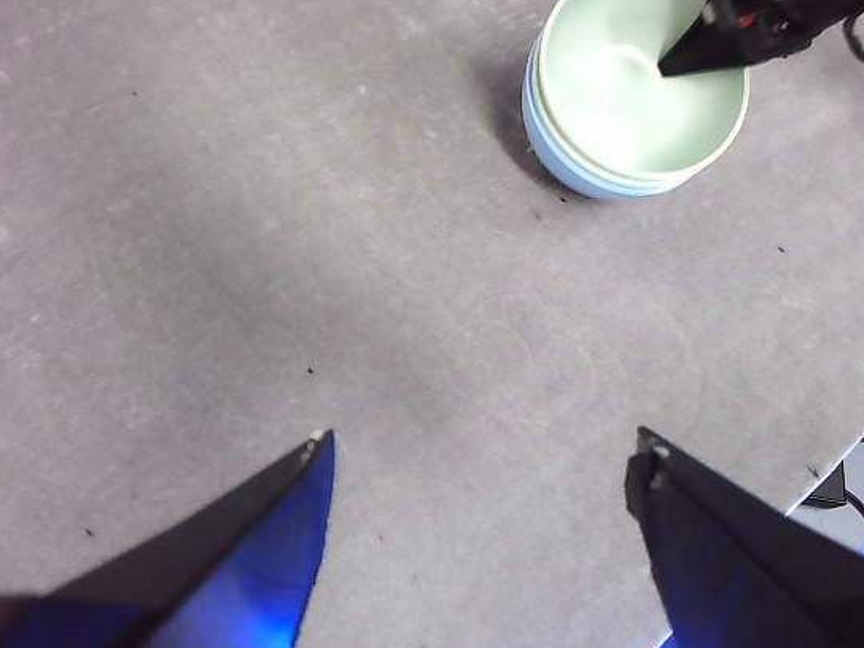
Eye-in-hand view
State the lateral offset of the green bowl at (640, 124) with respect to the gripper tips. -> Maybe 112mm right.
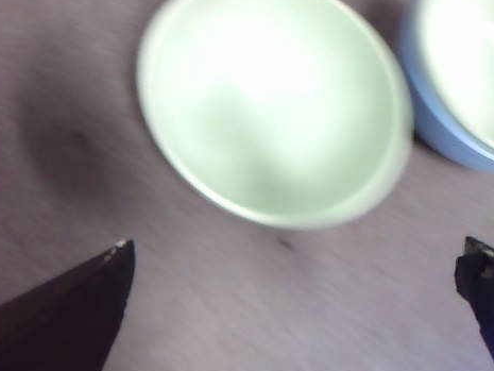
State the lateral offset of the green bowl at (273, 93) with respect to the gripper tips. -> Maybe 16mm left.
